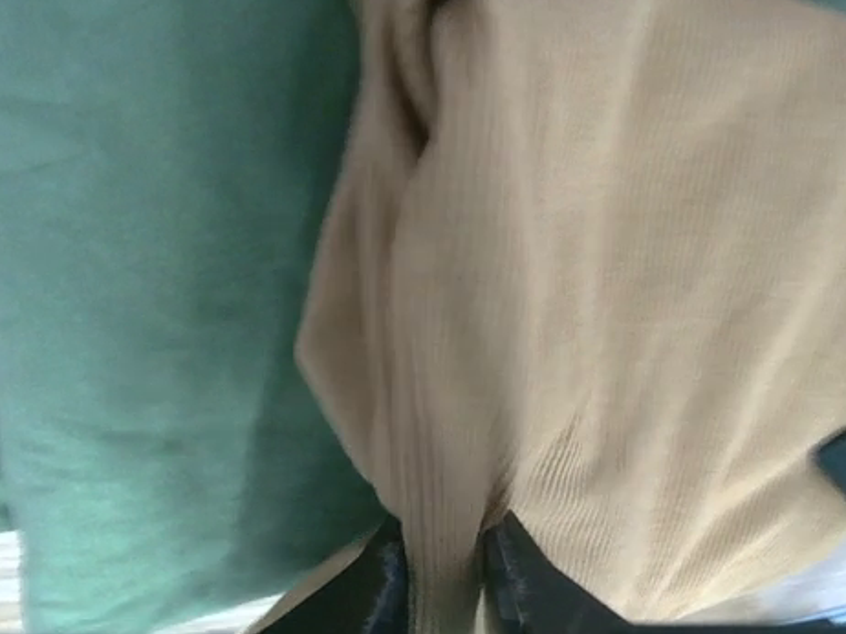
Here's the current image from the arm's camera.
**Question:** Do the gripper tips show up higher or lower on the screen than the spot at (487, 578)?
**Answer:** higher

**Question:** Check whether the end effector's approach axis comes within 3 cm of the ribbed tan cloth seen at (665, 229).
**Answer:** no

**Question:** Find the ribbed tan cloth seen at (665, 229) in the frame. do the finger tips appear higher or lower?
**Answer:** lower

